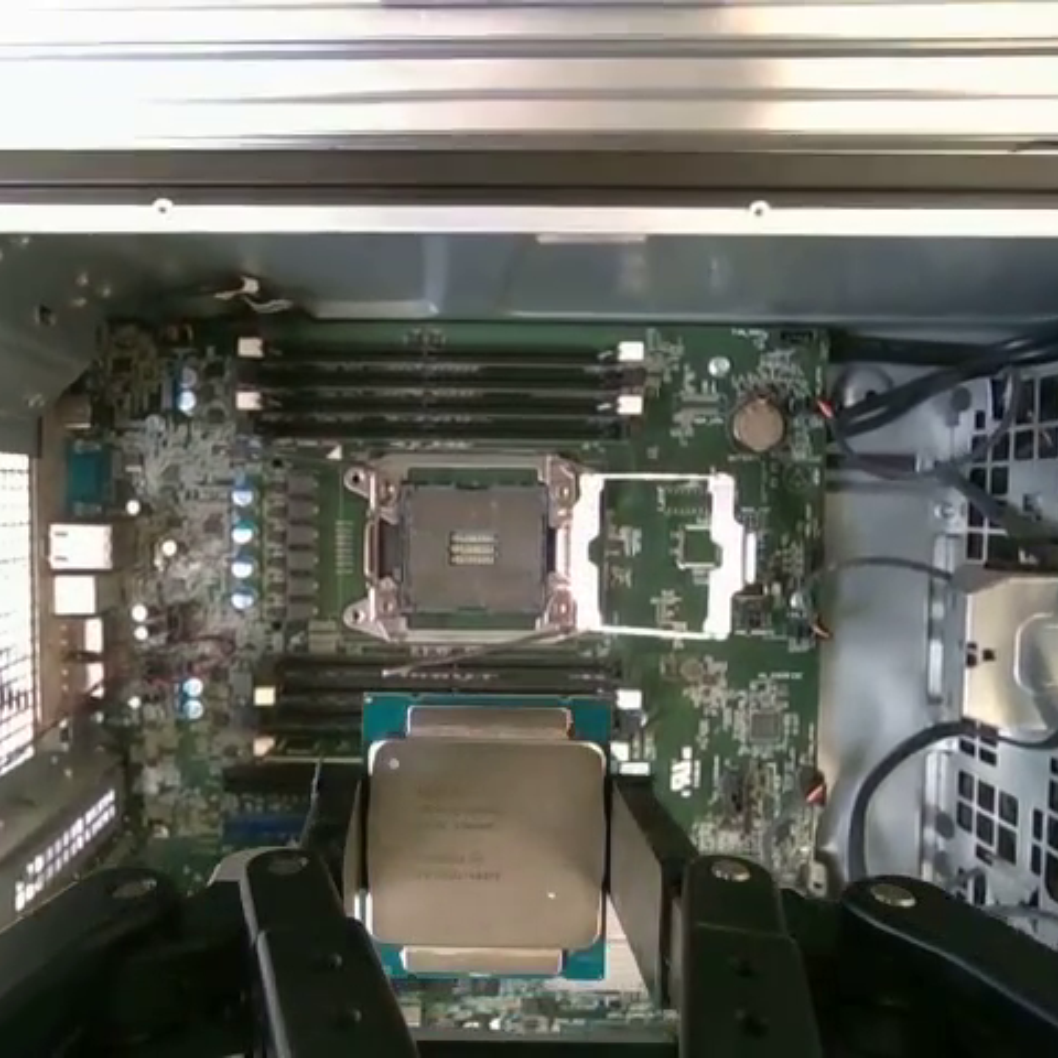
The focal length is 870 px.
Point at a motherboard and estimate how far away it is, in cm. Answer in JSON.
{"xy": [380, 512], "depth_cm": 35.1}
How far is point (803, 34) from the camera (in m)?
0.195
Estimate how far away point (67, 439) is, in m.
0.339
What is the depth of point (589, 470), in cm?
35.1
